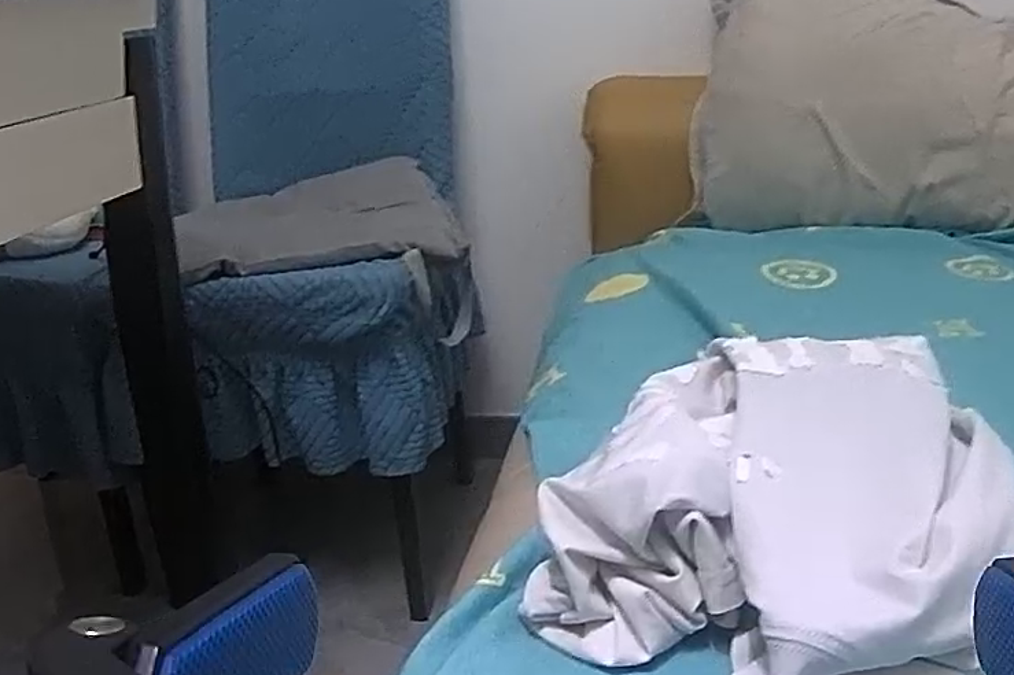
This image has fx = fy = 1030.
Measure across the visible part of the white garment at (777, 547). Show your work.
Actual size: about 23.3 cm
Opposite edges: (568, 652), (998, 438)
Size in pixels = sqrt((998 - 568)^2 + (652 - 438)^2) = 480 px
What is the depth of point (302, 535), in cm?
130.9
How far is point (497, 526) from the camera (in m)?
0.636
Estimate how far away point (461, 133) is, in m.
1.430
